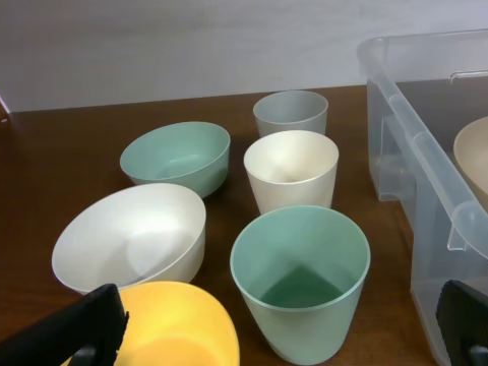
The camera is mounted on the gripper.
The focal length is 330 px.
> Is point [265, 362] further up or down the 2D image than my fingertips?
down
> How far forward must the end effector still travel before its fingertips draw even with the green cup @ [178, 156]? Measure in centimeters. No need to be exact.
32
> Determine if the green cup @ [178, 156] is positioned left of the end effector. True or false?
true
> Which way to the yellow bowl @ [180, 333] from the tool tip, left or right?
left
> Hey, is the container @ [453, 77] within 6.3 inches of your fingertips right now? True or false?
false
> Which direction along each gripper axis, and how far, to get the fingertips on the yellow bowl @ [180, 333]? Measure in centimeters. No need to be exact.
left: 7 / down: 13 / forward: 9
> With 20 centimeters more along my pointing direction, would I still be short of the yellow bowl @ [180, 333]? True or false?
false
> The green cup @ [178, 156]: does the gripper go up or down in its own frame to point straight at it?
down
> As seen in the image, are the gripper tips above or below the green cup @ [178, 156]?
below
